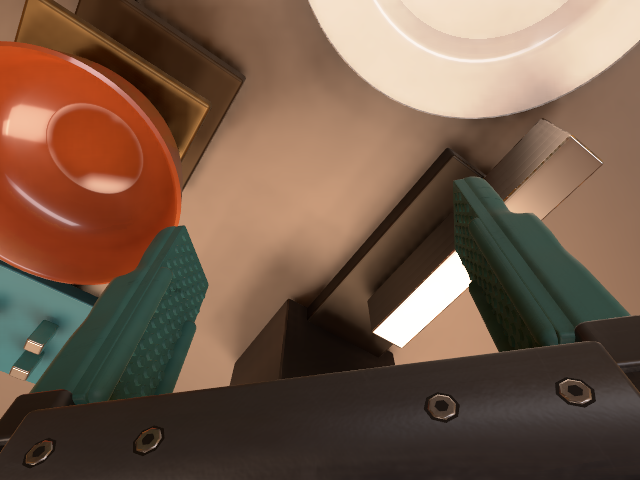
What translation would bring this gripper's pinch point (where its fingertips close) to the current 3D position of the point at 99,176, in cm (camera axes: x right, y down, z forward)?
(-11.8, -3.2, 6.8)

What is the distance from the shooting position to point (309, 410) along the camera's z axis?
0.202 ft

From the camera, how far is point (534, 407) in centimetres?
5.6

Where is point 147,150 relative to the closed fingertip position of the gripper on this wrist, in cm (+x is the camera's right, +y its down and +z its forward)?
(-8.8, -4.4, 5.9)

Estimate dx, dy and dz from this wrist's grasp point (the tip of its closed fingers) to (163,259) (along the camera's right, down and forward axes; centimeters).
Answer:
(-5.0, 0.8, -2.2)

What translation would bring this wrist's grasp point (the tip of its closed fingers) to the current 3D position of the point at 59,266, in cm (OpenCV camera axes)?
(-13.1, 1.5, 5.6)

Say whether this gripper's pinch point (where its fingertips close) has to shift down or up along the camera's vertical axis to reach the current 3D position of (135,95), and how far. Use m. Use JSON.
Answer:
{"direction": "up", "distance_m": 0.058}

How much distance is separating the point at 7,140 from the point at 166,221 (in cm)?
8.6

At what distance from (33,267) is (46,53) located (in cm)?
10.5

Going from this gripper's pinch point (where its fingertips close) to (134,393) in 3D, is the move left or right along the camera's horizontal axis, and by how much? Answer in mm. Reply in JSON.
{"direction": "left", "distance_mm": 47}

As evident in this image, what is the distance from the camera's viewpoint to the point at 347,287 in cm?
34.0

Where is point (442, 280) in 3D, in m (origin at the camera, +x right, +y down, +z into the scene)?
(0.083, 0.027, 0.282)

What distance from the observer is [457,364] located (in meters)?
0.06

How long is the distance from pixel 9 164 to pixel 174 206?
3.80 inches

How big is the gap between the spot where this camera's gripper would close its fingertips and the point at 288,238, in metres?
0.19

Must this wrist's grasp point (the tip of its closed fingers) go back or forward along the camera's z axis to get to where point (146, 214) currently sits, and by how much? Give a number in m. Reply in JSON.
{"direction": "forward", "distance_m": 0.070}

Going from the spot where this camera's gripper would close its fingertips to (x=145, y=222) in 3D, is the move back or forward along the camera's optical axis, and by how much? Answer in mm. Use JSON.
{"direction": "forward", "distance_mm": 70}

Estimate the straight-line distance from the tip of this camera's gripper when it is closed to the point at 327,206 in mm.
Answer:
171

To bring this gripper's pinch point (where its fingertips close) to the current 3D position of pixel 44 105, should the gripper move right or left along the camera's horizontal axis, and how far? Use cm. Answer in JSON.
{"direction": "left", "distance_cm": 13.3}

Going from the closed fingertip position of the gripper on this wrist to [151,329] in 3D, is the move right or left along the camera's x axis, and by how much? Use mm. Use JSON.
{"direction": "left", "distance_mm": 48}
